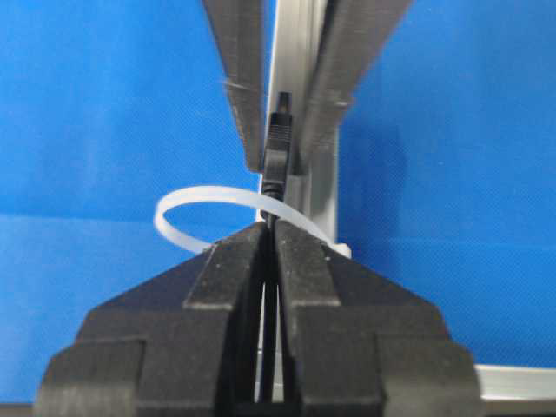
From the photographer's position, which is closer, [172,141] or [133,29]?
[172,141]

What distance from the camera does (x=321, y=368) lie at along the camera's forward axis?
0.071 m

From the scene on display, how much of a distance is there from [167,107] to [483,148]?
143mm

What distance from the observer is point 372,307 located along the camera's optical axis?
0.275 ft

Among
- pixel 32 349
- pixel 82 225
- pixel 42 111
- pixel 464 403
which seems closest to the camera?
pixel 464 403

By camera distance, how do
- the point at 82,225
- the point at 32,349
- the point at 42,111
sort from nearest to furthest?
the point at 32,349, the point at 82,225, the point at 42,111

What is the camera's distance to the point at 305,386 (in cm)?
6.9

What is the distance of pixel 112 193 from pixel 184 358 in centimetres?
17.9

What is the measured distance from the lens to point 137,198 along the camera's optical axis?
23.8 centimetres

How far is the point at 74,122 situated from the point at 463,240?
177 millimetres

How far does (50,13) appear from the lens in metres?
0.286

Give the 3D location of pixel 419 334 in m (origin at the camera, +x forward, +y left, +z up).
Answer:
(0.077, -0.020, -0.016)

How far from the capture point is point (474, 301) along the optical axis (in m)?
0.217

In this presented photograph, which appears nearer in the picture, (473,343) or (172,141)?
(473,343)

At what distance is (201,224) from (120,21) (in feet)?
0.403

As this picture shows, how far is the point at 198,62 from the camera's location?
27.0 cm

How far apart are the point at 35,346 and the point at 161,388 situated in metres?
0.164

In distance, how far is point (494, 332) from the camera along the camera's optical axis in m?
0.211

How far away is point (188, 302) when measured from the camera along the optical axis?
0.283ft

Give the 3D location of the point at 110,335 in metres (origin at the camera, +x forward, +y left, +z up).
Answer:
(0.076, 0.022, -0.016)

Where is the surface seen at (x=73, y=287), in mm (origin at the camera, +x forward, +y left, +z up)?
(220, 78, -28)

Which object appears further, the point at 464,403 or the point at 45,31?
the point at 45,31

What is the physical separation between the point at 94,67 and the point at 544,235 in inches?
8.46
